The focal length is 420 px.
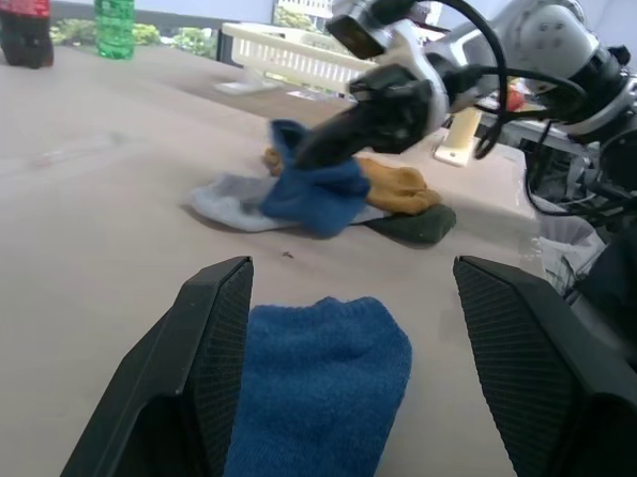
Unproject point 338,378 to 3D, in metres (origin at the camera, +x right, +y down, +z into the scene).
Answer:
(0.009, 0.061, 0.182)

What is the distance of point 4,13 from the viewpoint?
495 millimetres

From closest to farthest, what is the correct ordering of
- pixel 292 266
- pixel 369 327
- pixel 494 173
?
pixel 369 327, pixel 292 266, pixel 494 173

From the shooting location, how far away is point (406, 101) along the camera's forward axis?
27.4 cm

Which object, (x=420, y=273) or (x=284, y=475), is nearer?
(x=284, y=475)

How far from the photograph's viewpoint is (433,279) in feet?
0.94

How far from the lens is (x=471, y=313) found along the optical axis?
97 millimetres

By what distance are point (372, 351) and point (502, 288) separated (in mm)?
130

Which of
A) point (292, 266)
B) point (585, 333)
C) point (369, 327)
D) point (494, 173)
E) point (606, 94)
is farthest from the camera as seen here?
point (494, 173)

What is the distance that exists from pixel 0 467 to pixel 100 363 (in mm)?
48

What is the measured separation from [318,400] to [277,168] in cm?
25.4

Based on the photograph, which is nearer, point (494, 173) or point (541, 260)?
point (541, 260)

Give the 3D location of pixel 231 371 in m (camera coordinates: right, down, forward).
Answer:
(-0.016, 0.025, 0.079)

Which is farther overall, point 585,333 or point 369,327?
point 369,327

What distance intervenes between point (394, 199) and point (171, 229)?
18.1 cm

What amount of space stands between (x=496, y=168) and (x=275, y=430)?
21.07 inches

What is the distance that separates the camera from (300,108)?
2.178 ft

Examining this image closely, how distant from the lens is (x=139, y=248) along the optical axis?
0.25 m

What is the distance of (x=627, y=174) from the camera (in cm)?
36.0

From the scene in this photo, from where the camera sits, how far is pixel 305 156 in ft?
0.98

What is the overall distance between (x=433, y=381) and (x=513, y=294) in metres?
0.14

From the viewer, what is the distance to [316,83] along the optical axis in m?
0.58

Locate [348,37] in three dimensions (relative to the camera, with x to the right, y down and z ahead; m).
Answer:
(0.022, -0.142, 0.292)
